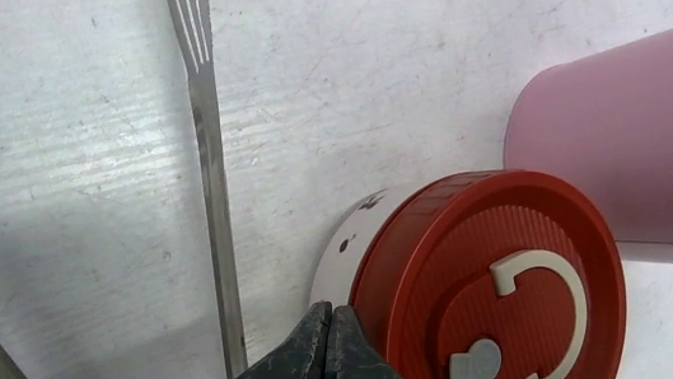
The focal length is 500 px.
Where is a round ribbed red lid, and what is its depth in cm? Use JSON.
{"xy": [490, 284], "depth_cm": 16.5}
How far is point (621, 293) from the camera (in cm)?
19.2
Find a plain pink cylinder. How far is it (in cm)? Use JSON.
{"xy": [654, 122], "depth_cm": 18.5}
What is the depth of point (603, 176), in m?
0.206
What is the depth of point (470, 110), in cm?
23.8
